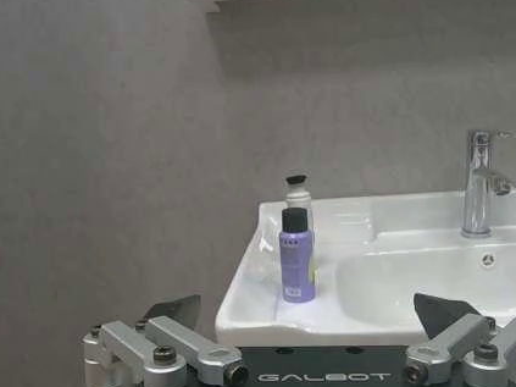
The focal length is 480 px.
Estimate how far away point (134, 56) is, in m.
0.89
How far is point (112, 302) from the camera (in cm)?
100.3
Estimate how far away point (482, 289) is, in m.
0.80
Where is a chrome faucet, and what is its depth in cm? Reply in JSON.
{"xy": [483, 181], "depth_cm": 81.9}
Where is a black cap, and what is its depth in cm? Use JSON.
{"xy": [294, 217], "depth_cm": 61.1}
